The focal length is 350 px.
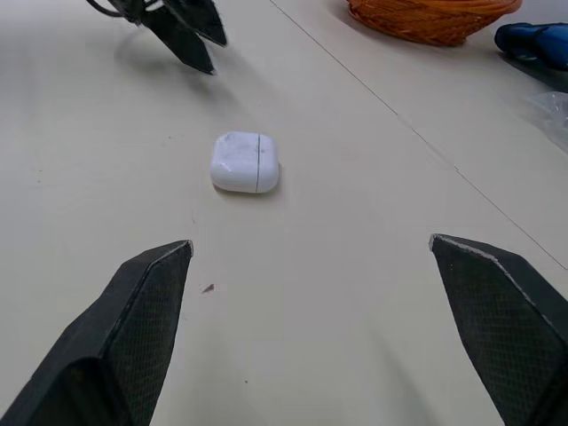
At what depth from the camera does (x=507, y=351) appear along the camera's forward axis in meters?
0.070

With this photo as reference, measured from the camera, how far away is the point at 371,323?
0.166 meters

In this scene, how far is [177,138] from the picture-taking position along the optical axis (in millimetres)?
242

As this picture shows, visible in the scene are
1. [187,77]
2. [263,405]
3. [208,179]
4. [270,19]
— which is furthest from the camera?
[270,19]

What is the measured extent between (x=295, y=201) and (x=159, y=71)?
0.183 meters

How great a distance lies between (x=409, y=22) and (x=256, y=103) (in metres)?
0.310

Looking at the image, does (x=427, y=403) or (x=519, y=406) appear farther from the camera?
(x=427, y=403)

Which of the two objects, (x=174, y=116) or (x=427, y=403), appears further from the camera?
(x=174, y=116)

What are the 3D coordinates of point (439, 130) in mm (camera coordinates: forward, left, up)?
(331, -146, 81)

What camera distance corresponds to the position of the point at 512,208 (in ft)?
0.871

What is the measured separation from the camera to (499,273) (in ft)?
0.237

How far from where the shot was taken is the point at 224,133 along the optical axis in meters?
0.258

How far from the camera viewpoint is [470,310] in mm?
83

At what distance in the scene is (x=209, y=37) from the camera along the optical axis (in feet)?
0.958

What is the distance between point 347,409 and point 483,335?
8.1cm

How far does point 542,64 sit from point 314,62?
35.0 cm

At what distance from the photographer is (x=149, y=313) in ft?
0.234

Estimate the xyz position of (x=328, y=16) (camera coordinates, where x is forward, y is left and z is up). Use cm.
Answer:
(51.8, -6.3, 30.0)

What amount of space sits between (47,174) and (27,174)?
0.011 meters

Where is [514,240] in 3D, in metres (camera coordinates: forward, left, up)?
(0.240, -0.158, -0.017)

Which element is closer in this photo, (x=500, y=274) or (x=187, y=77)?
(x=500, y=274)

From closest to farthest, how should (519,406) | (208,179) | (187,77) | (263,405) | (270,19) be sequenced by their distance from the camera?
1. (519,406)
2. (263,405)
3. (208,179)
4. (187,77)
5. (270,19)

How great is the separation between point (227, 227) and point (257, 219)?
19 millimetres
